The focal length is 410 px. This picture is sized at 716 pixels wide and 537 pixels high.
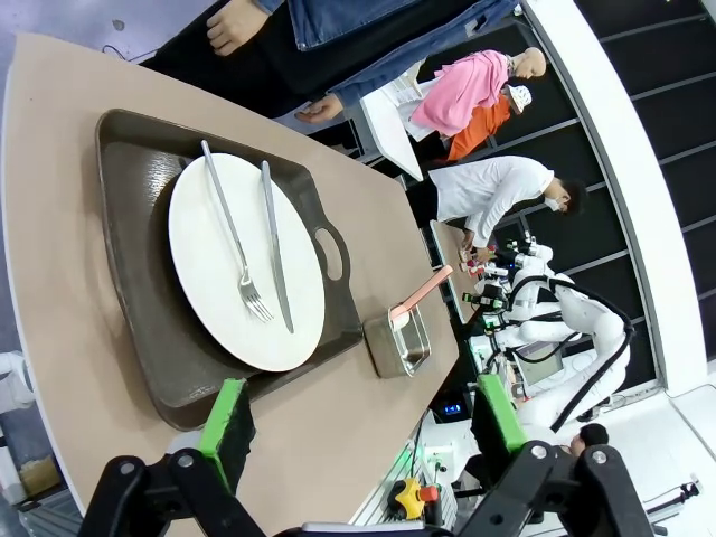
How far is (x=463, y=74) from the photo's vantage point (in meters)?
1.918

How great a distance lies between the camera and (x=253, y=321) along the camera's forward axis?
420 millimetres

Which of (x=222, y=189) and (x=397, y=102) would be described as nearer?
(x=222, y=189)

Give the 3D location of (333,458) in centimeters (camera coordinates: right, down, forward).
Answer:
(-2.9, 23.4, 48.3)

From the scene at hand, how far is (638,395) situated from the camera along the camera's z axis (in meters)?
3.930

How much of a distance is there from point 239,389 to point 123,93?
0.376 m

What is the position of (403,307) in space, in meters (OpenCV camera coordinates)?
(0.081, 0.056, 0.702)

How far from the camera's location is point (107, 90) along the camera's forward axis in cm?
32.9

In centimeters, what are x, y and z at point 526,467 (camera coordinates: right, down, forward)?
(4.3, 4.9, 8.9)

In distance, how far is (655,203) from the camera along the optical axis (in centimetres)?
371.7

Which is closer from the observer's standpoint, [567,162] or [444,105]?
[444,105]

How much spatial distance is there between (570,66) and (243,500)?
210.08 inches

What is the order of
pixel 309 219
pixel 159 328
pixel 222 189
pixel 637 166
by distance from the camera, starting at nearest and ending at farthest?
1. pixel 159 328
2. pixel 222 189
3. pixel 309 219
4. pixel 637 166

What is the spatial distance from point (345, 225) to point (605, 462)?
2.288ft

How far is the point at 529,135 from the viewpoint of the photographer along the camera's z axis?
4.605m

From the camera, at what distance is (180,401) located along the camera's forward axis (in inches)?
12.36

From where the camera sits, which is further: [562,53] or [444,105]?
[562,53]

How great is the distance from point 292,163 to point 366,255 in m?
0.285

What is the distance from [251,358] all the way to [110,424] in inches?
6.35

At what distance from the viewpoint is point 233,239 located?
43.2 cm

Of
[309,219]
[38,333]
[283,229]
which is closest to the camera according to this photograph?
[38,333]

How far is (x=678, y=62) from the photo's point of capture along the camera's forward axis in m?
3.294

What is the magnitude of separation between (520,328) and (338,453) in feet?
6.024
